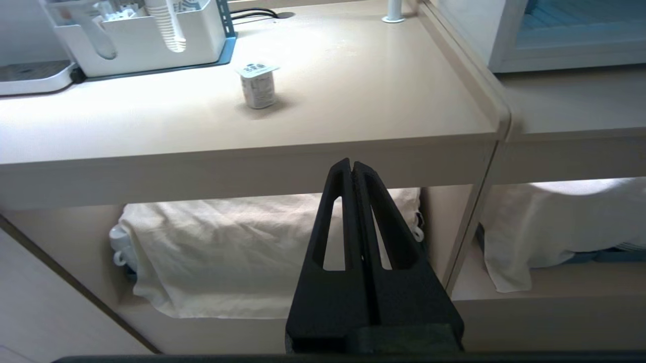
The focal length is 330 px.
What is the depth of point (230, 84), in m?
0.60
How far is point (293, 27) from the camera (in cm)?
81.3
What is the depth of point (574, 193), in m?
0.69
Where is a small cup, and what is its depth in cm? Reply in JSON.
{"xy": [257, 85], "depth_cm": 50.2}
